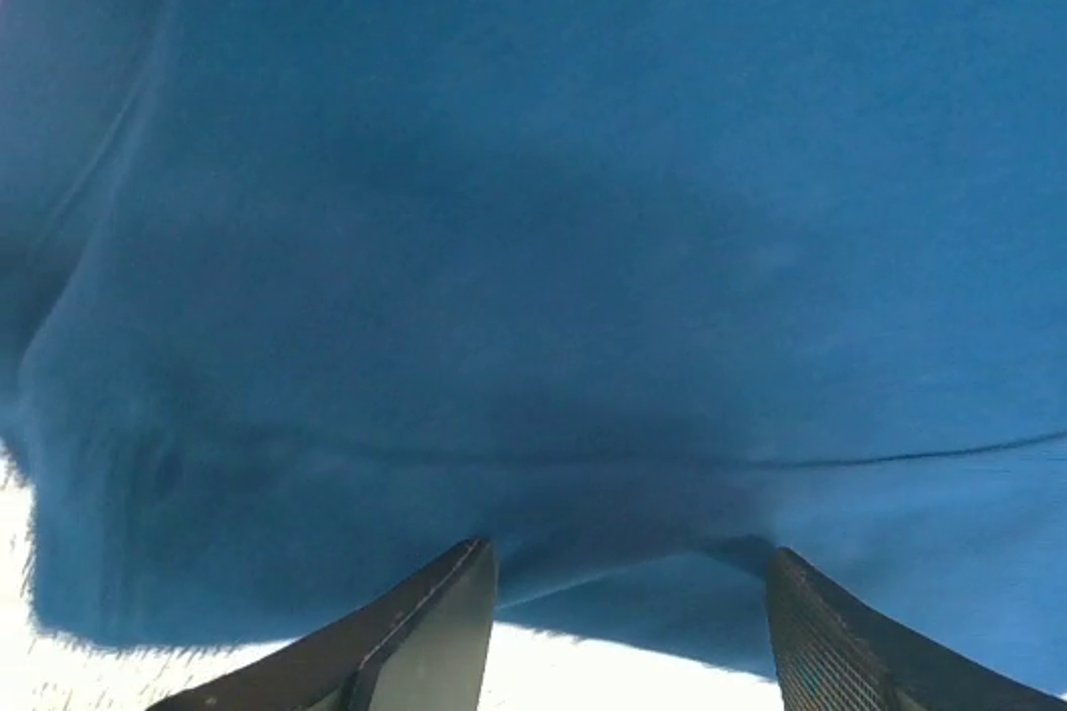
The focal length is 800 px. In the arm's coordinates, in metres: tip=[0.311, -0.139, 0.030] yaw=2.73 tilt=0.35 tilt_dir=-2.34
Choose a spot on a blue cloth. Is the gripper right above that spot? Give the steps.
Blue cloth: pixel (643, 279)
Where the gripper would land: (619, 542)
Offset right in the image: about 0.004 m
Offset up in the image: about 0.053 m
Image right, in the arm's axes = (cos(yaw), sin(yaw)) = (cos(2.73), sin(2.73)) = (-0.916, 0.400)
Image up, in the arm's axes = (-sin(yaw), cos(yaw)) = (-0.400, -0.916)
Move = offset right * image right + offset up * image up = 0.004 * (-0.916, 0.400) + 0.053 * (-0.400, -0.916) = (-0.025, -0.047) m
Goal = tip + move = (0.311, -0.139) + (-0.025, -0.047) = (0.286, -0.186) m
Distance to move = sqrt((-0.025)^2 + (-0.047)^2) = 0.053 m
Lined up (within 0.02 m)? 0.053 >= 0.02, so no
